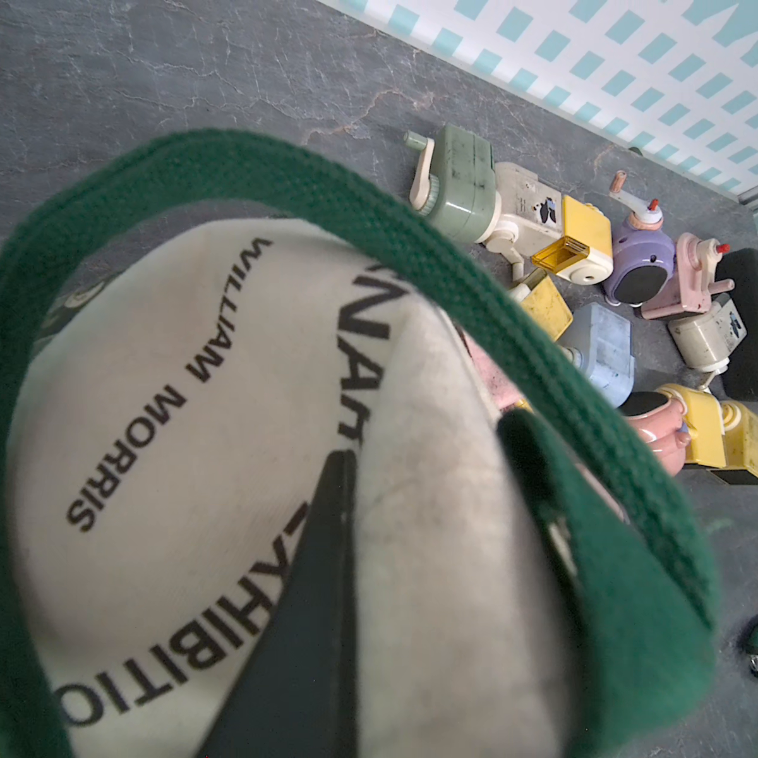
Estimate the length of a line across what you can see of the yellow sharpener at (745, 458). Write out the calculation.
True size ≈ 8.7 cm
Opposite edges: (742, 484), (751, 411)
Size in pixels = √((751 - 742)² + (484 - 411)²) = 74 px
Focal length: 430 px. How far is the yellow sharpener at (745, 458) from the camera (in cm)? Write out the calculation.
Depth = focal length × true size / size in pixels = 430 × 8.7 / 74 = 50.6 cm
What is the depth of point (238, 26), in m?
0.38
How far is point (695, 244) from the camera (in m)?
0.49
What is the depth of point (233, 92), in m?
0.37
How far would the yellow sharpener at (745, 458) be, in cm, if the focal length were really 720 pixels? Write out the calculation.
Depth = focal length × true size / size in pixels = 720 × 8.7 / 74 = 84.6 cm
